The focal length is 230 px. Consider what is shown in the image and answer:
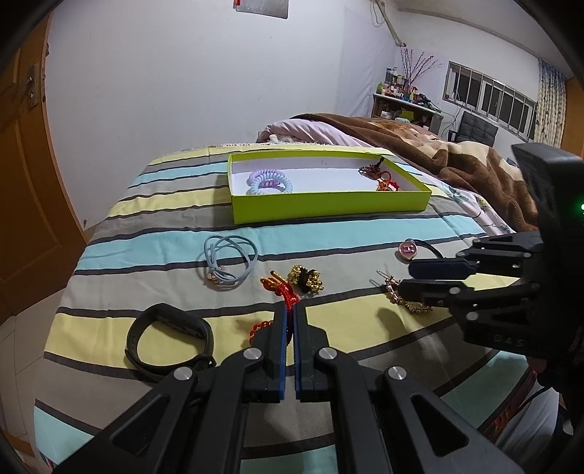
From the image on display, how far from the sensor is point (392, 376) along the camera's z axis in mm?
62

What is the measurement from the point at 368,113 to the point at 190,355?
261.6 centimetres

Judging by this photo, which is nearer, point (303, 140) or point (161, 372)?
point (161, 372)

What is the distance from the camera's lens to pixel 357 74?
1566mm

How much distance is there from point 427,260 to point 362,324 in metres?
0.076

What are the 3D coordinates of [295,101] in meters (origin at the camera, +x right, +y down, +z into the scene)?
(0.052, -1.089, 1.379)

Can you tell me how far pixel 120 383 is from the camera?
10.0 cm

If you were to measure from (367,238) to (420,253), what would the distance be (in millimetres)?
65

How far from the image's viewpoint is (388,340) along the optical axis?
0.144m

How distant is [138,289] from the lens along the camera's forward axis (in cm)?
16.1

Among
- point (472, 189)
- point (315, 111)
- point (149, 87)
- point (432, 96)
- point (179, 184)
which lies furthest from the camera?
point (432, 96)

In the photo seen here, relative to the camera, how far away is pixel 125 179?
0.928m

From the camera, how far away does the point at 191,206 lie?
0.259 metres

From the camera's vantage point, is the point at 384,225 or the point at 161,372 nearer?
the point at 161,372

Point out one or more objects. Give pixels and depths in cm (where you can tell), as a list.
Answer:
- red beaded bracelet (281,288)
- black wristband (168,335): 13.6 cm
- clip (405,303)
- brown blanket (438,153): 61.8 cm
- blue hair tie (228,263)

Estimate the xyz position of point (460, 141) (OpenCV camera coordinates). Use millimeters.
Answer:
(1795, -1141, 1623)

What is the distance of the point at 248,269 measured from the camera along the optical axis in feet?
0.592

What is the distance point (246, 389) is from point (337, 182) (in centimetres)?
31.5
